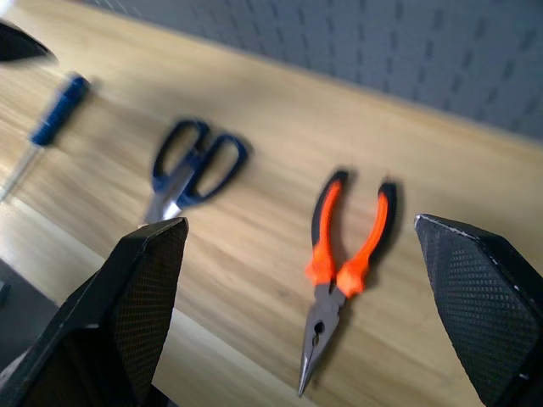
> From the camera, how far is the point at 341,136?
~27.8 cm
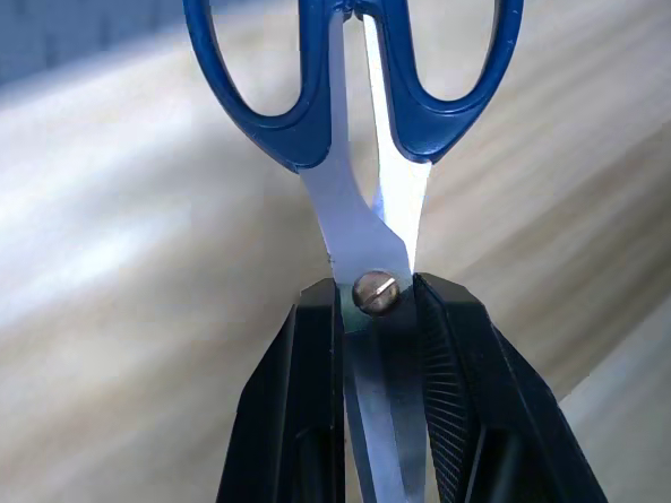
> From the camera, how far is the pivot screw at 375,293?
~9.4 cm
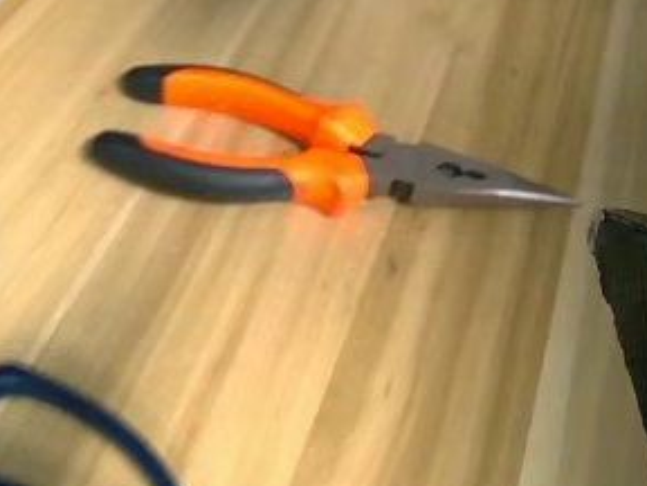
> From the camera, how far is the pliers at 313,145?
~30.5 cm
